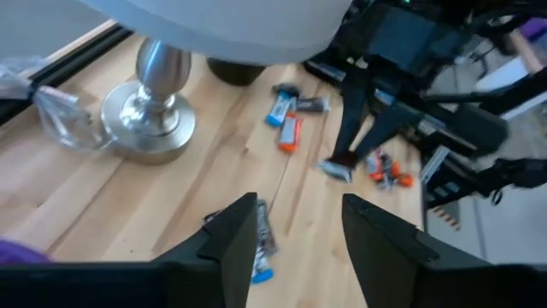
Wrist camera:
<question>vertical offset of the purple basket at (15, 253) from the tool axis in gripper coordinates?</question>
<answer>It's 8.0 centimetres down in the gripper's frame.</answer>
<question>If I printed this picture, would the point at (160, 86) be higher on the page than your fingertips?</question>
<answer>Yes.</answer>
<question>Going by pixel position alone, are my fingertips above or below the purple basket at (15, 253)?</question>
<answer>In the photo, the fingertips are above the purple basket at (15, 253).</answer>
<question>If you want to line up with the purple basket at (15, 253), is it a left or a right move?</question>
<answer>Confirmed: left.</answer>
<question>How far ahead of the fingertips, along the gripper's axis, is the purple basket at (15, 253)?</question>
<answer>Approx. 6.7 centimetres.</answer>
